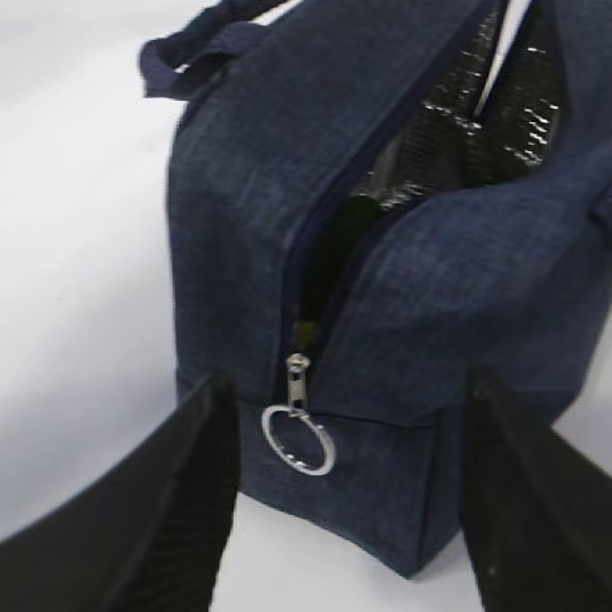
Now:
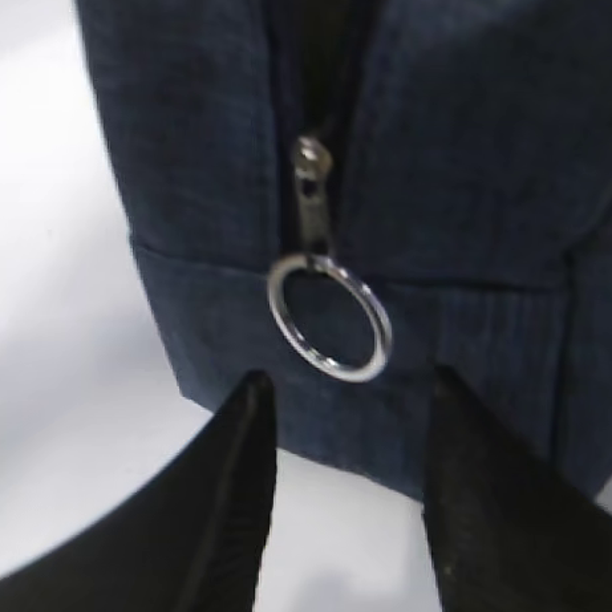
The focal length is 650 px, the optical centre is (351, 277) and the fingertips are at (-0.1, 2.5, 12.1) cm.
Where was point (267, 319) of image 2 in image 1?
[259, 430]
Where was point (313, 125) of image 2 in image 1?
[301, 346]
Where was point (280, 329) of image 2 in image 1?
[266, 438]
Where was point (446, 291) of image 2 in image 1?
[368, 424]
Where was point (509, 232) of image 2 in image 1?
[402, 404]
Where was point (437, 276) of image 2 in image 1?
[363, 418]
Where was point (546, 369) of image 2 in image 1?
[423, 467]
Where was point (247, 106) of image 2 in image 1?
[265, 331]
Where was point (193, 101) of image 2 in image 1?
[234, 323]
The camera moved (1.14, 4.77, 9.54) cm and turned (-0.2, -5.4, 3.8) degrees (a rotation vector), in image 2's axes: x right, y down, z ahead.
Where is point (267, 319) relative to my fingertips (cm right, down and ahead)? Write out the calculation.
Same point in image 1: (259, 430)
Lens distortion: small
Corrected for the turn = (259, 430) rotated by (0.2, 5.4, -3.8) degrees = (331, 430)
Shift in y = 430 - 319 = 111 px
Pixels from centre = 430 - 277 = 153 px
Depth = (focal length × move down - pixels from centre × move ahead) / shift = (650 × 4.77 - 153 × 9.54) / 111 = (3100.5 - 1459.62) / 111 = 1640.88 / 111 = 14.8 cm
Right of the camera = (x - centre x) × depth / focal length = (267 - 351) × 14.8 / 650 = -1.9 cm
Down from the camera = (y - centre y) × depth / focal length = (319 - 277) × 14.8 / 650 = 1.0 cm
Offset = (right, down, depth) - fingertips = (-1.9, 1.0, 14.8) - (-0.1, 2.5, 12.1) = (-1.8, -1.5, 2.7) cm
Between the fingers? no
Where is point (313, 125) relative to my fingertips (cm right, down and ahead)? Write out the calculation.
Same point in image 1: (301, 346)
Lens distortion: small
Corrected for the turn = (301, 346) rotated by (0.2, 5.4, -3.8) degrees = (367, 345)
Shift in y = 345 - 125 = 220 px
Pixels from centre = 345 - 277 = 68 px
Depth = (focal length × move down - pixels from centre × move ahead) / shift = (650 × 4.77 - 68 × 9.54) / 220 = (3100.5 - 648.72) / 220 = 2451.78 / 220 = 11.1 cm
Right of the camera = (x - centre x) × depth / focal length = (313 - 351) × 11.1 / 650 = -0.6 cm
Down from the camera = (y - centre y) × depth / focal length = (125 - 277) × 11.1 / 650 = -2.6 cm
Offset = (right, down, depth) - fingertips = (-0.6, -2.6, 11.1) - (-0.1, 2.5, 12.1) = (-0.5, -5.1, -1.0) cm
Between the fingers? no
